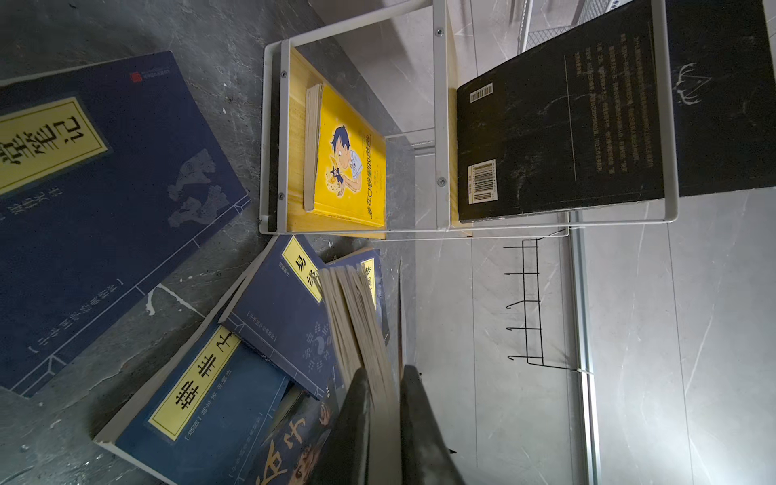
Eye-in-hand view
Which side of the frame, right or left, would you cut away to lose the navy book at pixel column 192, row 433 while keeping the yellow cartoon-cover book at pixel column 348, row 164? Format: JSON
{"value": "left"}
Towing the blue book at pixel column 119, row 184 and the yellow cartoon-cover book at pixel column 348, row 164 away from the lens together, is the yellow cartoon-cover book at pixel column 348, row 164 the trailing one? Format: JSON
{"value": "no"}
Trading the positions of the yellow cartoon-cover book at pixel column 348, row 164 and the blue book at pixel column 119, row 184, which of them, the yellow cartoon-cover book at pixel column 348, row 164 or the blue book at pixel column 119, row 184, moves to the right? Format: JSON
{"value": "the blue book"}
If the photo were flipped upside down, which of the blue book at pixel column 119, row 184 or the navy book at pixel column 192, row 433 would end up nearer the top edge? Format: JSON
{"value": "the navy book"}
